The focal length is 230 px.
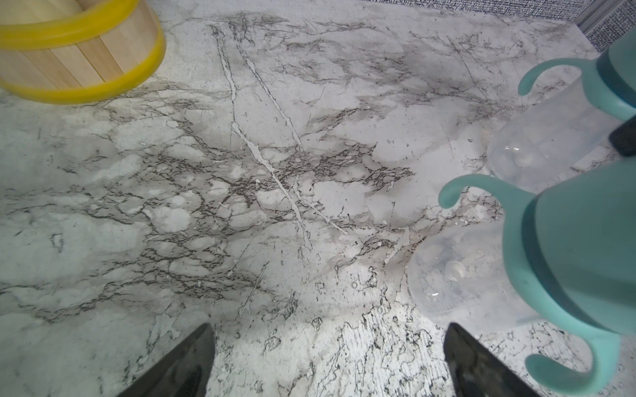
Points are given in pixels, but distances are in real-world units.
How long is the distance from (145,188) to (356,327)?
0.214 meters

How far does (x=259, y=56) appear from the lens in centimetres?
28.6

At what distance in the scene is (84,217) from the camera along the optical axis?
0.188 meters

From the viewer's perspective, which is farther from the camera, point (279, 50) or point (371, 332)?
point (279, 50)

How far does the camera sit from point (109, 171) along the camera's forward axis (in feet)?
0.671

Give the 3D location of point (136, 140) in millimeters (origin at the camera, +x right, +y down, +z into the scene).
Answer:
(-168, -50, 220)

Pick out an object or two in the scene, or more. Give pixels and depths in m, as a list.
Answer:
- mint bottle (558,261): 0.083 m

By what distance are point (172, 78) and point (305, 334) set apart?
275 millimetres

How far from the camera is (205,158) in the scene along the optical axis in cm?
22.4

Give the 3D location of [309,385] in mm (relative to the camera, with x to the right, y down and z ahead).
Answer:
(-6, 132, 170)

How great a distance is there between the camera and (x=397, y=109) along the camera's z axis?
293 millimetres

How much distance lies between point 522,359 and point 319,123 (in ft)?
0.965

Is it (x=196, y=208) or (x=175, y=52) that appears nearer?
(x=196, y=208)

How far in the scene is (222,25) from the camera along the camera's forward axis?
29.4cm

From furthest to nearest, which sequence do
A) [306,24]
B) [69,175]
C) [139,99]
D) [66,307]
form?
[306,24], [139,99], [69,175], [66,307]

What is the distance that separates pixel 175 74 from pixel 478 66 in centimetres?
43.0

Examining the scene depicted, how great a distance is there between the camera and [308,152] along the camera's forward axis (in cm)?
24.6

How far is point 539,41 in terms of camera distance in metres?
0.431
